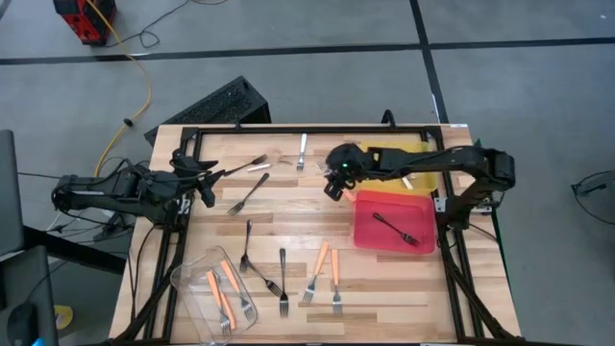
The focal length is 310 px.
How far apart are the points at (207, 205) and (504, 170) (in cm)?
70.8
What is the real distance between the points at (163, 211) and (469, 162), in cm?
82.3
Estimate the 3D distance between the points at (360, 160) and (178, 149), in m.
0.491
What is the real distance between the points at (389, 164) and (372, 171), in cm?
4.5
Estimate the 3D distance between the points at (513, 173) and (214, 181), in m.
0.733
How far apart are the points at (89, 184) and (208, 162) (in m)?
0.283
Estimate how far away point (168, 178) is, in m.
0.697
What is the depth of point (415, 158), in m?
0.730
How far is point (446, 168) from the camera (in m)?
0.697
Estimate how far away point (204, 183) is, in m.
0.804
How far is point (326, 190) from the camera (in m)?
0.865
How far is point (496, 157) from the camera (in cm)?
68.9
